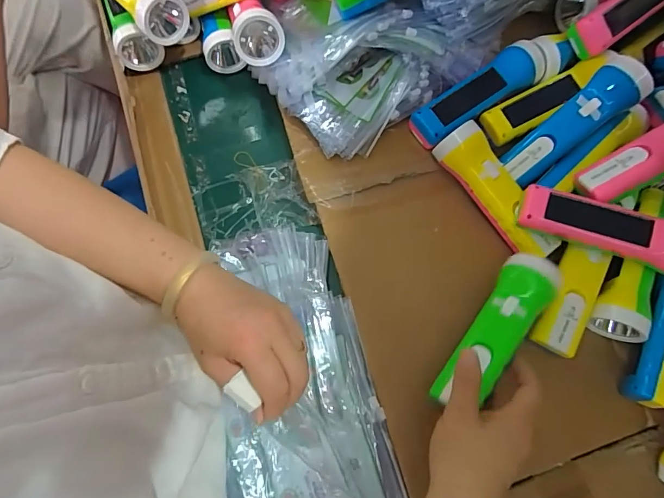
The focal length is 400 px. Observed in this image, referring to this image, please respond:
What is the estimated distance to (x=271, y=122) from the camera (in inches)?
19.66

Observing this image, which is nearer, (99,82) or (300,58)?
(300,58)

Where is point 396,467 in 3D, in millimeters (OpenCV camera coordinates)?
(59, 200, 366)

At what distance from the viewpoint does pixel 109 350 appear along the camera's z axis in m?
0.278

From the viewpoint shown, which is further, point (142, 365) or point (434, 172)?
point (434, 172)

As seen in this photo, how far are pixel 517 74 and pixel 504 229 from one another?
18.1 centimetres

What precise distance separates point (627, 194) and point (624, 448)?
24.8cm

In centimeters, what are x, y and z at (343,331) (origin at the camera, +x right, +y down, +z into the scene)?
(1.1, 8.1, 38.9)

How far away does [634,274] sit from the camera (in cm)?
39.8

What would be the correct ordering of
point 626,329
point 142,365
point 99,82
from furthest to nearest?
point 99,82
point 626,329
point 142,365

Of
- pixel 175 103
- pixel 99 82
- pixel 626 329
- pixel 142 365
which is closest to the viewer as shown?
pixel 142 365

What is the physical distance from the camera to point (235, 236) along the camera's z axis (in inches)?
17.91

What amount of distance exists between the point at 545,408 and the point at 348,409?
20.1cm

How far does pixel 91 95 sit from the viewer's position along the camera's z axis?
0.804m

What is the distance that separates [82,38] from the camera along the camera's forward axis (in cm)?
72.4

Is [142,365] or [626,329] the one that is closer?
[142,365]

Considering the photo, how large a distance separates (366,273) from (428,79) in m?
0.232

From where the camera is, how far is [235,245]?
447mm

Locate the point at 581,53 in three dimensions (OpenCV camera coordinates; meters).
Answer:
(0.276, -0.217, 0.444)

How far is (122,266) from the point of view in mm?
307

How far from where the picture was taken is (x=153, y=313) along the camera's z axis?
1.089ft

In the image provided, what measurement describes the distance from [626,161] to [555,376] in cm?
22.3

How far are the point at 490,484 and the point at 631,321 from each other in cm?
21.9
